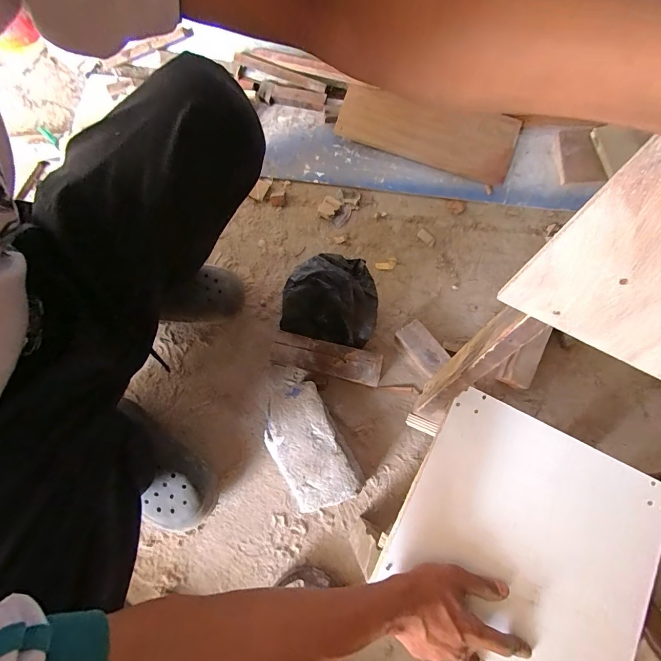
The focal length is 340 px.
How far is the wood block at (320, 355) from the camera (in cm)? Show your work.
Edges: (272, 345), (381, 372)
True size ≈ 21.2 cm
Size in pixels = sqrt((381 - 272)^2 + (372 - 345)^2) = 112 px
Depth = focal length * true size / size in pixels = 340 * 21.2 / 112 = 64.4 cm
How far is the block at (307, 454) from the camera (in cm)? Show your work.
Edges: (275, 383), (337, 505)
True size ≈ 24.0 cm
Size in pixels = sqrt((337 - 275)^2 + (505 - 383)^2) = 137 px
Depth = focal length * true size / size in pixels = 340 * 24.0 / 137 = 59.6 cm
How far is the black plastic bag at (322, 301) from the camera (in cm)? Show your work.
Edges: (281, 301), (378, 301)
True size ≈ 17.8 cm
Size in pixels = 378 - 281 = 97 px
Depth = focal length * true size / size in pixels = 340 * 17.8 / 97 = 62.4 cm
